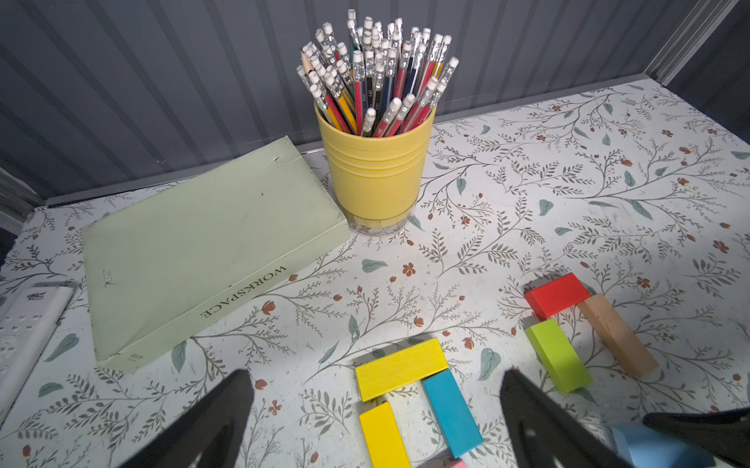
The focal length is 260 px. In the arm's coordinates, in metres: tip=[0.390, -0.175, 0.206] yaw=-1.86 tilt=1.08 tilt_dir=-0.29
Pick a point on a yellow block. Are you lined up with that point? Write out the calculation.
Yellow block: pixel (394, 371)
Where the gripper would land, going straight down: (374, 409)
Error right in the picture ≈ 0.019 m
Error up in the picture ≈ 0.030 m
Picture right, in the arm's axes = (cos(yaw), sin(yaw)) = (cos(-1.86), sin(-1.86)) = (-0.285, -0.958)
Picture up, in the arm's axes = (-sin(yaw), cos(yaw)) = (0.958, -0.285)
Move = error right × picture right + error up × picture up = 0.019 × (-0.285, -0.958) + 0.030 × (0.958, -0.285) = (0.023, -0.027) m
New position = tip + move = (0.390, -0.175) + (0.023, -0.027) = (0.413, -0.202) m
Distance to move = √(0.023² + (-0.027)²) = 0.035 m
Lined up (within 0.02 m)? 0.035 ≥ 0.02, so no
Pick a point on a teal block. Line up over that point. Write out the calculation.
Teal block: pixel (462, 433)
Where the gripper would land, going straight down: (374, 409)
Error right in the picture ≈ 0.078 m
Error up in the picture ≈ -0.016 m
Picture right, in the arm's axes = (cos(yaw), sin(yaw)) = (cos(-1.86), sin(-1.86)) = (-0.285, -0.958)
Picture up, in the arm's axes = (-sin(yaw), cos(yaw)) = (0.958, -0.285)
Move = error right × picture right + error up × picture up = 0.078 × (-0.285, -0.958) + (-0.016) × (0.958, -0.285) = (-0.038, -0.070) m
New position = tip + move = (0.390, -0.175) + (-0.038, -0.070) = (0.352, -0.245) m
Distance to move = √((-0.038)² + (-0.070)²) = 0.080 m
Lined up to begin with (within 0.02 m)? 0.080 ≥ 0.02, so no
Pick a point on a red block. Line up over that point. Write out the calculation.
Red block: pixel (556, 296)
Where the gripper would land, going straight down: (374, 409)
Error right in the picture ≈ 0.202 m
Error up in the picture ≈ 0.100 m
Picture right, in the arm's axes = (cos(yaw), sin(yaw)) = (cos(-1.86), sin(-1.86)) = (-0.285, -0.958)
Picture up, in the arm's axes = (-sin(yaw), cos(yaw)) = (0.958, -0.285)
Move = error right × picture right + error up × picture up = 0.202 × (-0.285, -0.958) + 0.100 × (0.958, -0.285) = (0.038, -0.222) m
New position = tip + move = (0.390, -0.175) + (0.038, -0.222) = (0.428, -0.397) m
Distance to move = √(0.038² + (-0.222)²) = 0.225 m
Lined up to begin with (within 0.02 m)? 0.225 ≥ 0.02, so no
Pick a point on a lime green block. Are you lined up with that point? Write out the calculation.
Lime green block: pixel (568, 374)
Where the gripper would land, going straight down: (374, 409)
Error right in the picture ≈ 0.187 m
Error up in the picture ≈ 0.026 m
Picture right, in the arm's axes = (cos(yaw), sin(yaw)) = (cos(-1.86), sin(-1.86)) = (-0.285, -0.958)
Picture up, in the arm's axes = (-sin(yaw), cos(yaw)) = (0.958, -0.285)
Move = error right × picture right + error up × picture up = 0.187 × (-0.285, -0.958) + 0.026 × (0.958, -0.285) = (-0.028, -0.187) m
New position = tip + move = (0.390, -0.175) + (-0.028, -0.187) = (0.362, -0.362) m
Distance to move = √((-0.028)² + (-0.187)²) = 0.189 m
Lined up (within 0.02 m)? 0.189 ≥ 0.02, so no
